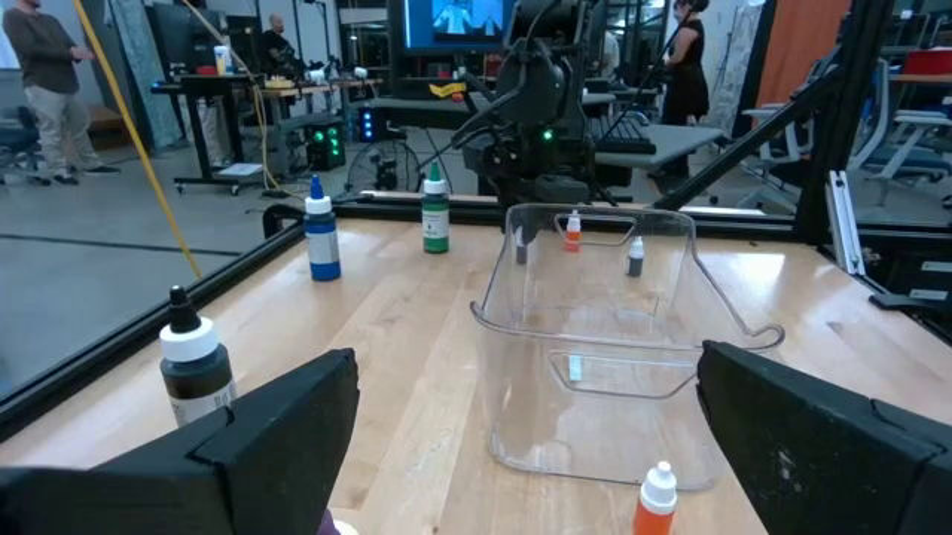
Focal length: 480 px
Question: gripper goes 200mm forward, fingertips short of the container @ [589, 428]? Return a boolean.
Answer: false

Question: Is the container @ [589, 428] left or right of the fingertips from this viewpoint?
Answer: right

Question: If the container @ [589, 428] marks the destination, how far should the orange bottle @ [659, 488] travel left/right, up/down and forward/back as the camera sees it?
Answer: left: 23mm / up: 13mm / forward: 52mm

